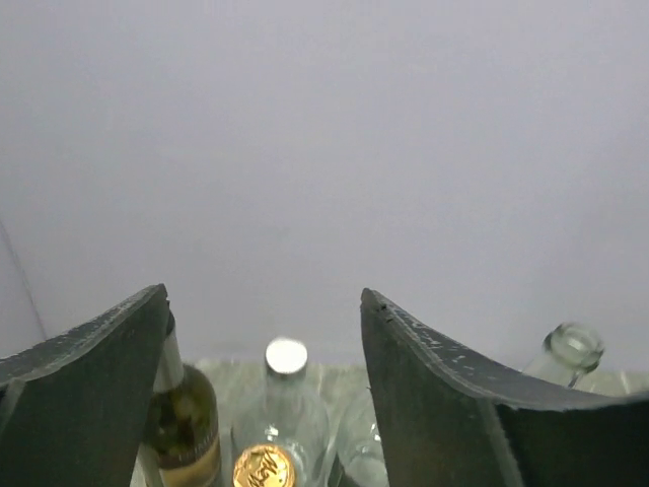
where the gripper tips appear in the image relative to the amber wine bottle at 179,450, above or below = Above.
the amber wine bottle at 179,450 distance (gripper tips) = 10in.
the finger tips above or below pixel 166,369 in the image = Above.
